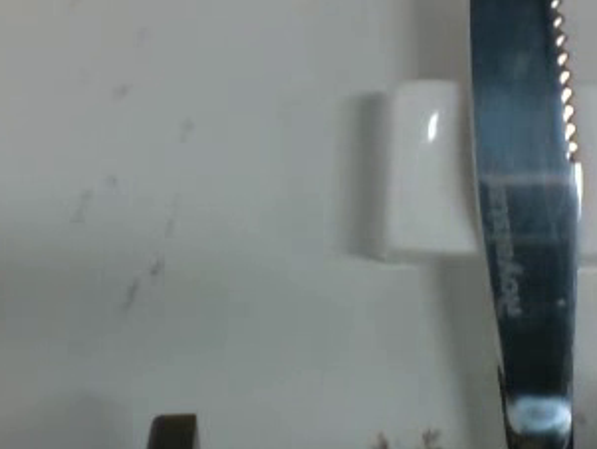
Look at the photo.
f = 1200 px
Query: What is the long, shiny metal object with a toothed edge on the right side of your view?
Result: A serrated knife
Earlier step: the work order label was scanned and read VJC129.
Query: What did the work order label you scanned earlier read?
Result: The work order label read VJC129.
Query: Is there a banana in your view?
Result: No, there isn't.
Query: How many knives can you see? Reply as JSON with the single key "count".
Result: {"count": 1}
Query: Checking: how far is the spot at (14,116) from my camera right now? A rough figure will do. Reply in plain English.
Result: Judging by eye, the spot at (14,116) is 24 centimetres from the camera.
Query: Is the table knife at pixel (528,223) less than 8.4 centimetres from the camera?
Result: no
